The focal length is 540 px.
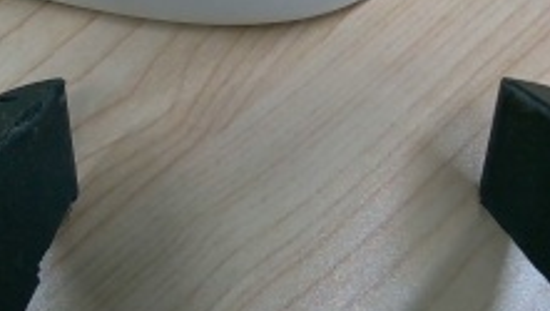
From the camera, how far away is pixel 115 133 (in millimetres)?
106

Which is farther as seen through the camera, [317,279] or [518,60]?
[518,60]

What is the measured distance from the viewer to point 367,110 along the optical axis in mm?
112

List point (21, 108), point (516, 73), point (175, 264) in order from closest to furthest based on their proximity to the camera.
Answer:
1. point (21, 108)
2. point (175, 264)
3. point (516, 73)

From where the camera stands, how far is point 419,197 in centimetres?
10.6

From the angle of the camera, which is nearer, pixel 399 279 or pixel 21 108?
pixel 21 108

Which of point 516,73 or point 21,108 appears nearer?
point 21,108

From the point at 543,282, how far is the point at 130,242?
75mm

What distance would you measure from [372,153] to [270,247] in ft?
0.091

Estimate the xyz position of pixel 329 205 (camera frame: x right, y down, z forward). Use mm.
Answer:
(10, 9, 104)

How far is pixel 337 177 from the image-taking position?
0.106m

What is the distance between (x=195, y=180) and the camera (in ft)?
0.340

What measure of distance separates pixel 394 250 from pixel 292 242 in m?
0.019

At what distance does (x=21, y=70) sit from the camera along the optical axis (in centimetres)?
10.9

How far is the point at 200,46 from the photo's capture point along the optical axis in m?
0.114

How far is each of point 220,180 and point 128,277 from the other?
24 mm

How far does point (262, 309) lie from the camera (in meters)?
0.096

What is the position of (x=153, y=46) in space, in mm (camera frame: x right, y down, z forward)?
(-26, -24, 114)

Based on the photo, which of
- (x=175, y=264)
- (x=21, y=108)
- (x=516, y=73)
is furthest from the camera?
(x=516, y=73)

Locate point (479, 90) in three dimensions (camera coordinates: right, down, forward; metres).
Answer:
(0.043, -0.014, 0.116)

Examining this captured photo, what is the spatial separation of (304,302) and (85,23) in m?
0.074

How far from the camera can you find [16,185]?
7.1cm

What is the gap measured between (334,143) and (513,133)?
0.035m
